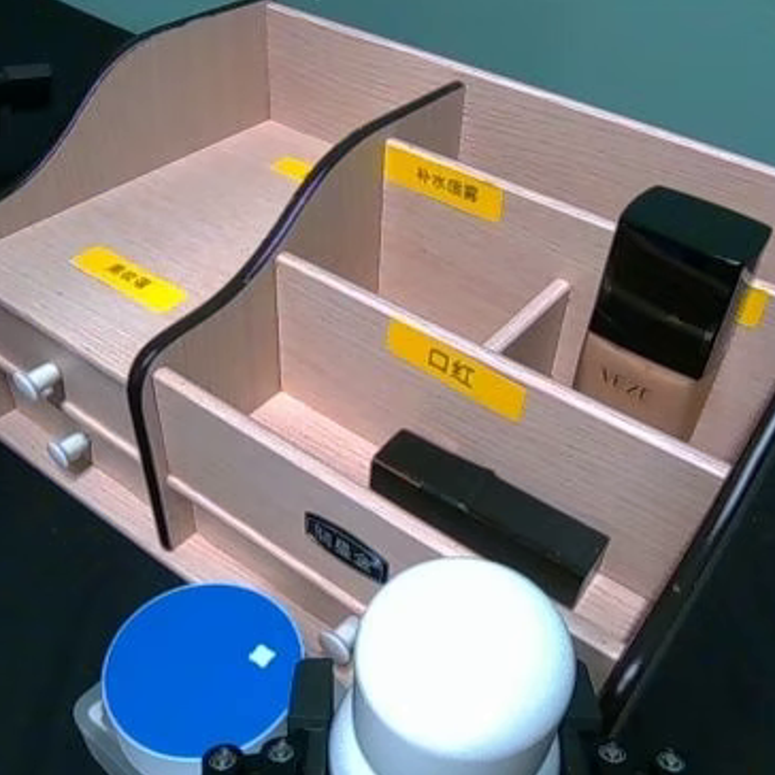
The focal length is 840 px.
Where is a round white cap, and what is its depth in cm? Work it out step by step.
Pixel: (465, 665)
Opposite edges: (354, 684), (571, 684)
Size in the image = 571 − 354 = 217 px
Physical size ≈ 3.2 cm
Distance from the camera = focal length × physical size / size in the image = 840 × 3.2 / 217 = 12.4 cm
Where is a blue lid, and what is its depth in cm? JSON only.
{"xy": [201, 665], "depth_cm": 22.5}
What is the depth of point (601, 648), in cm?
19.5
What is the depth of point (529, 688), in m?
0.122
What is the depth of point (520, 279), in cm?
29.8
